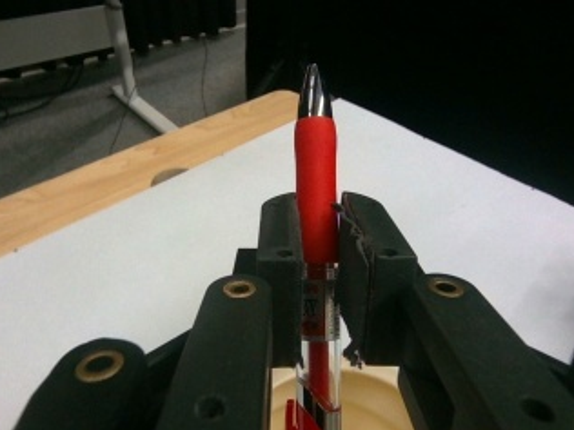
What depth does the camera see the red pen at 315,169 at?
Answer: 9.4 centimetres
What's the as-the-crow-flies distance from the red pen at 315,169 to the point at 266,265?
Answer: 3.0 centimetres
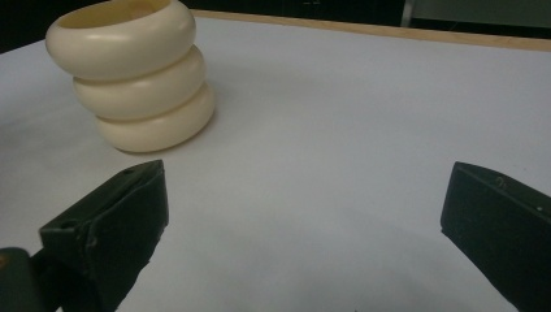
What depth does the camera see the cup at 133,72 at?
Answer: 18.5 centimetres
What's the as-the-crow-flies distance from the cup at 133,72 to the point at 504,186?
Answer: 19.9 centimetres
